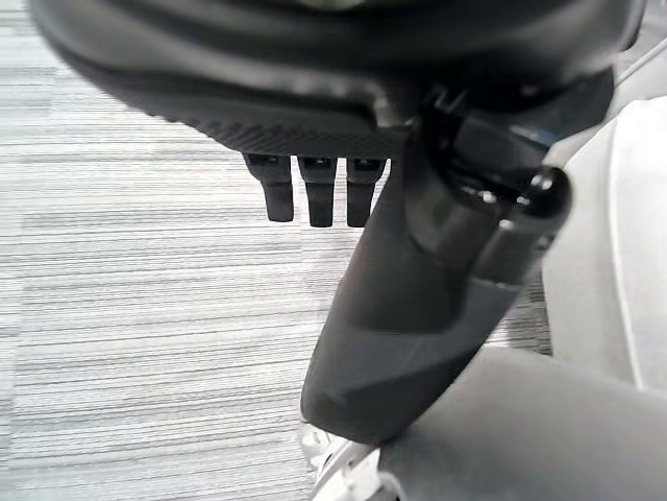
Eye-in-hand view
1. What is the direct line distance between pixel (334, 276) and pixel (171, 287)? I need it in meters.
0.253 m
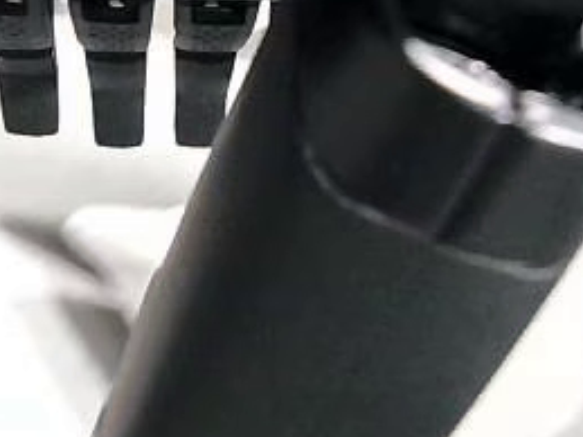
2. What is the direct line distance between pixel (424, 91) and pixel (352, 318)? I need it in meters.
0.024 m
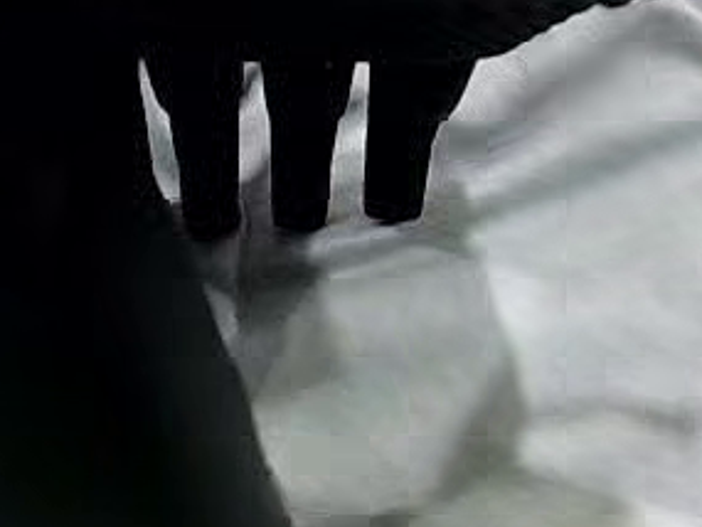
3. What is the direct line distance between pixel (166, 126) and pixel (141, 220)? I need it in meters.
0.072 m
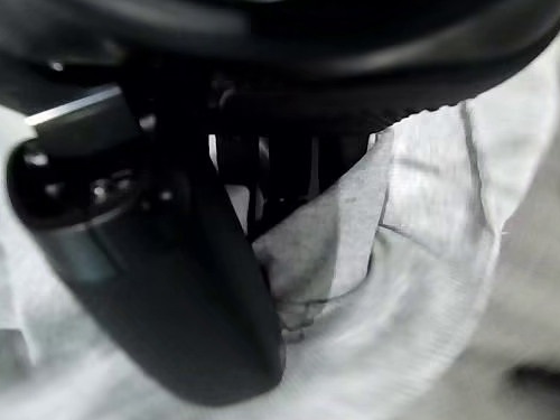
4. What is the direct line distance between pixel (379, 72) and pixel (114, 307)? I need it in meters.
0.070 m
